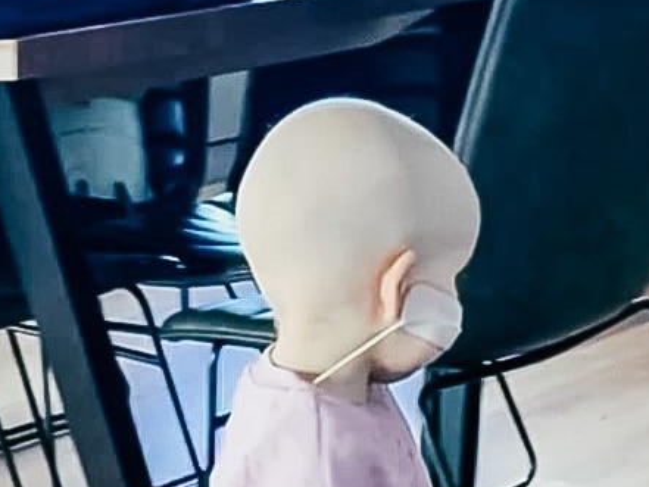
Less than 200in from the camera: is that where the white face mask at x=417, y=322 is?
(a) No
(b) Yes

b

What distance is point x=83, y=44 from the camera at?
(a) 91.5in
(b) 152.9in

a

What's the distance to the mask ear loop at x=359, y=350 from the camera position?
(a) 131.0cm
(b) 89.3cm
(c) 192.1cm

c

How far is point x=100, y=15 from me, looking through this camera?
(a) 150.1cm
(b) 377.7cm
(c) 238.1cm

c

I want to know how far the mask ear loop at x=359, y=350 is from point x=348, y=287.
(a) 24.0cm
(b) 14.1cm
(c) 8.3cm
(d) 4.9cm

d

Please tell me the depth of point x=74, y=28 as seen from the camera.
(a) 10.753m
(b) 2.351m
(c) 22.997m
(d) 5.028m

b

